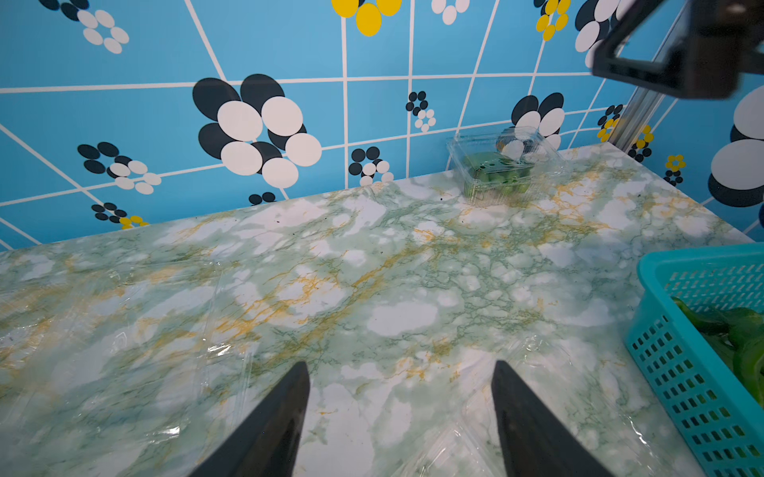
[request] how far to strafe and how far to raise or lower to aim at the teal basket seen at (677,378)
[reply] Right by 9.9 in, then down by 5.3 in.
[request] What advance is still needed to bring the fingertips level with the teal basket?
[reply] About 3.6 in.
